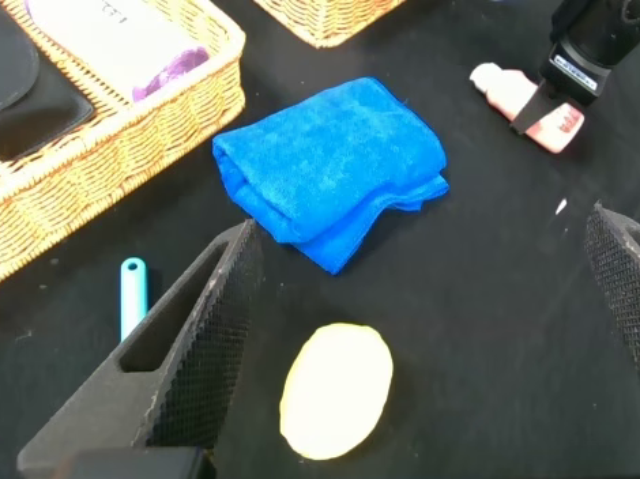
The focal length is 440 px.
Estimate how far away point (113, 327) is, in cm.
27.4
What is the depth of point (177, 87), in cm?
29.4
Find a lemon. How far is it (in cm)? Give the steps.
Position in the image: (335, 389)
Opposite edges: (318, 458), (353, 324)
Span in the image = √((353 - 318)² + (458 - 324)²) = 138 px
Actual span ≈ 7.7 cm
Depth = focal length · actual span / span in the image = 440 · 7.7 / 138 = 24.6 cm
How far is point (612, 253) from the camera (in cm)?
10.8
